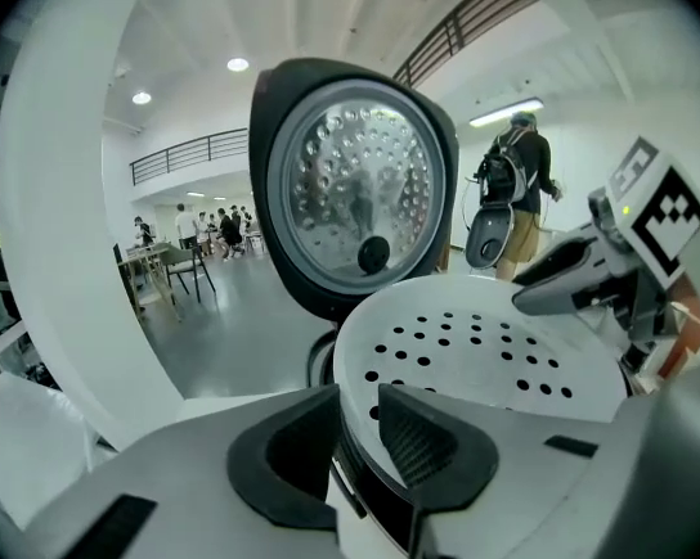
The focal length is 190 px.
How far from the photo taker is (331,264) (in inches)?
8.15

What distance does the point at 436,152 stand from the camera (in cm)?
21.2

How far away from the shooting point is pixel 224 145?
13.743 ft

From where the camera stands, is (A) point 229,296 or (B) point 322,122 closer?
(B) point 322,122

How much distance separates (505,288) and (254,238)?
5099 mm

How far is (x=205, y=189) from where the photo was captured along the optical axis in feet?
14.373

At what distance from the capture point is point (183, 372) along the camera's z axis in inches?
44.01

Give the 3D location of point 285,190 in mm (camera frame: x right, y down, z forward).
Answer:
(-54, -74, 151)

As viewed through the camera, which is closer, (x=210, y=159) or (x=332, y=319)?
(x=332, y=319)

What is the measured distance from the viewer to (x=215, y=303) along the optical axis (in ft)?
6.769

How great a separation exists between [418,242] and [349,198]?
0.406 ft

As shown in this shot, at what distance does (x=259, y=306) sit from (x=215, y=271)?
188.6cm

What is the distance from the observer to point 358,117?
0.158 meters

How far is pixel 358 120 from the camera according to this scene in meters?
0.159

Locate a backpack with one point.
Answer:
(512, 185)

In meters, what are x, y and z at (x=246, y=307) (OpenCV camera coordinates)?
(-1.145, 0.301, 1.986)

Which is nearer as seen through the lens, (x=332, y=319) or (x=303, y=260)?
(x=303, y=260)

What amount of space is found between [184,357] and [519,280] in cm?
199.2

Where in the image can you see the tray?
(480,347)
